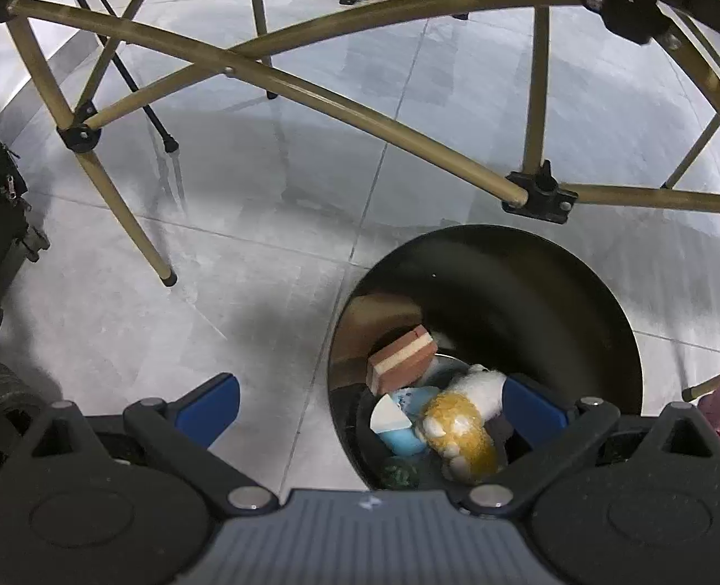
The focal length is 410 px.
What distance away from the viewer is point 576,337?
307mm

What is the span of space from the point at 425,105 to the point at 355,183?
0.788 feet

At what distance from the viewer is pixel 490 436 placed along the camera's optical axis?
0.412m

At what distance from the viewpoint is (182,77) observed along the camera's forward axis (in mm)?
229

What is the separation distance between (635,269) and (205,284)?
2.227 feet

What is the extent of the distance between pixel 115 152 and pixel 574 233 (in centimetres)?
86.2

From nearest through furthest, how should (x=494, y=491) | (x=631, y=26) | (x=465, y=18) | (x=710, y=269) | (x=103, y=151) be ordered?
(x=494, y=491) → (x=631, y=26) → (x=710, y=269) → (x=103, y=151) → (x=465, y=18)

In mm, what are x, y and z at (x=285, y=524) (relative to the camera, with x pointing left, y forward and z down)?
(11, 55, 35)

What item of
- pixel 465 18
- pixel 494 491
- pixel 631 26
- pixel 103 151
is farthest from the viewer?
pixel 465 18

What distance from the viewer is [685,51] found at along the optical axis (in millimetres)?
115

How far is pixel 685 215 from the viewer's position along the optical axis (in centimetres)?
62.9

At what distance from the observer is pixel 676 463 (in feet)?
0.187

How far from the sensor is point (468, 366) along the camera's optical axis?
1.668 feet

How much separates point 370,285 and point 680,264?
649 mm

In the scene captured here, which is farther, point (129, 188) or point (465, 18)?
point (465, 18)

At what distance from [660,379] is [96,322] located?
0.862 m

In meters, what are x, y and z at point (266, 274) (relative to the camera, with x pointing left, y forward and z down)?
(0.132, 0.570, -0.024)

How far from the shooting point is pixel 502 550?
0.156ft

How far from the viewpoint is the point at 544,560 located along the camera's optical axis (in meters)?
0.044

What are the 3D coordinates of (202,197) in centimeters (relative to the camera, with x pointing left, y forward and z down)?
(25.9, 62.9, -15.3)

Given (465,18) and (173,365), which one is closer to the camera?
(173,365)

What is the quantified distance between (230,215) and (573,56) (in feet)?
3.061

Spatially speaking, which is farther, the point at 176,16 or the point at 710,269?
the point at 176,16
